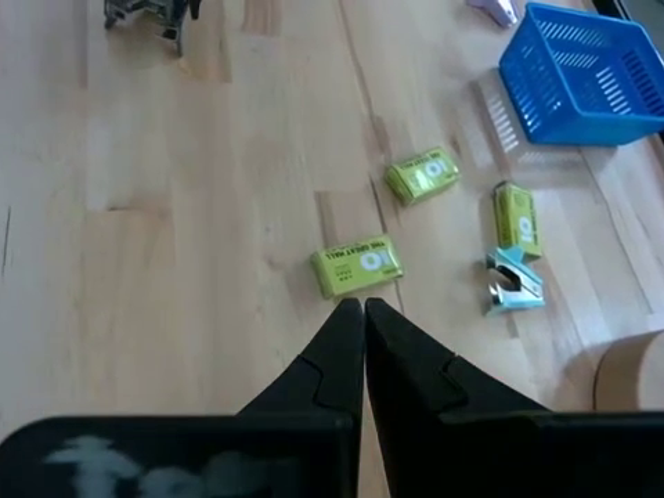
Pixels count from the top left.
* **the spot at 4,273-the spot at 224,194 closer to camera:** the spot at 4,273
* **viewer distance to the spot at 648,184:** 43 cm
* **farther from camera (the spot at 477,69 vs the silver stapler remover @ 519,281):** the spot at 477,69
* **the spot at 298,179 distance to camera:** 29 cm
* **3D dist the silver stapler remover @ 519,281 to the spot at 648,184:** 24 cm
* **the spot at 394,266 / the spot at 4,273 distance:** 21 cm
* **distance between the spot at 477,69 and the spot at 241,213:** 27 cm
